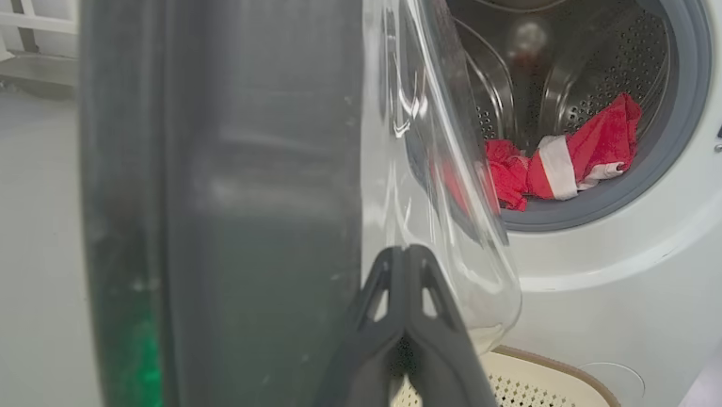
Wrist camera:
Q1. Is the surface at (683,382) at a shallower depth than the surface at (708,129)? (yes/no)
A1. No.

Q2. What is the range offset of the surface at (520,91) behind the surface at (567,340) in centimetres? Digits only.
A2. 23.9

Q3. Estimate the distance that separates the surface at (567,340) and the surface at (670,242). [centimetres] Digits only.
A3. 19.4

